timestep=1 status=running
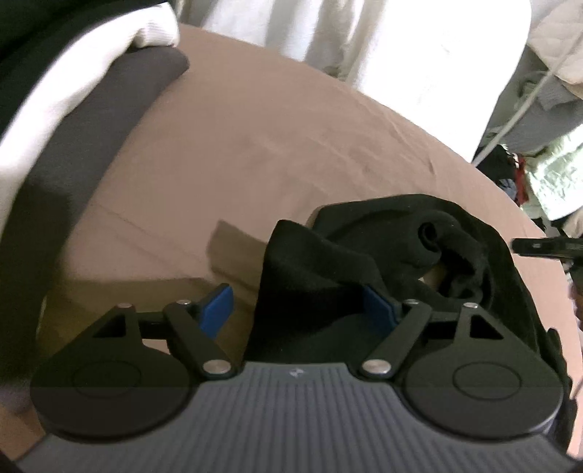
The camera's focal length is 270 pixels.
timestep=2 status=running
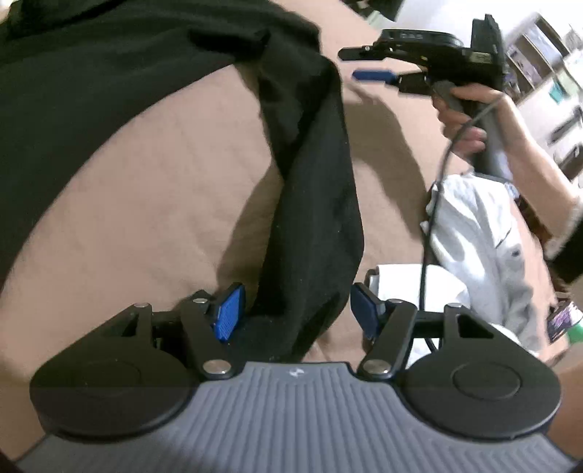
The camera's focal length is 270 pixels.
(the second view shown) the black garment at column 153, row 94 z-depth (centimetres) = 17.5
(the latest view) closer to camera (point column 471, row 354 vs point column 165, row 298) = point column 471, row 354
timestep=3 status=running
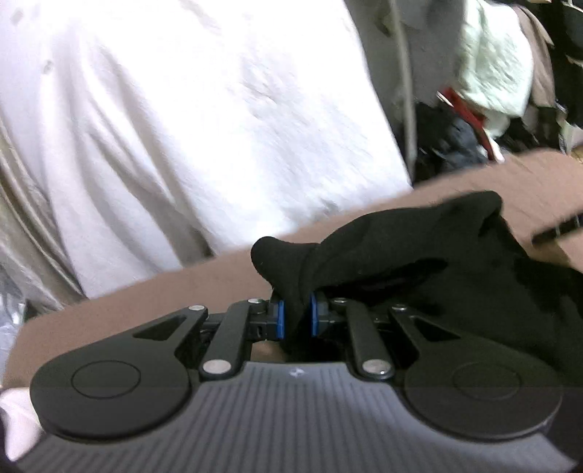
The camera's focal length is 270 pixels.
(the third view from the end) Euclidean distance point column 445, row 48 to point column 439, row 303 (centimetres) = 67.1
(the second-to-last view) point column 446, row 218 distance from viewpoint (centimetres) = 26.7
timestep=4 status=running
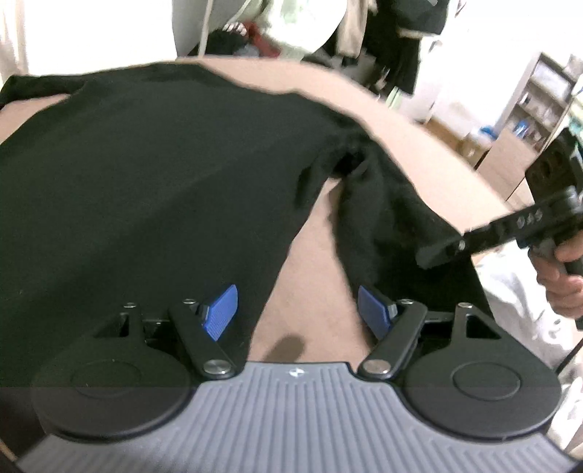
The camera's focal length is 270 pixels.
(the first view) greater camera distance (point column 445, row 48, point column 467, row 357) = point column 445, row 48
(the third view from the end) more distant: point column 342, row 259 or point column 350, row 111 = point column 350, row 111
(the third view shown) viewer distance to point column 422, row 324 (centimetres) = 8.8
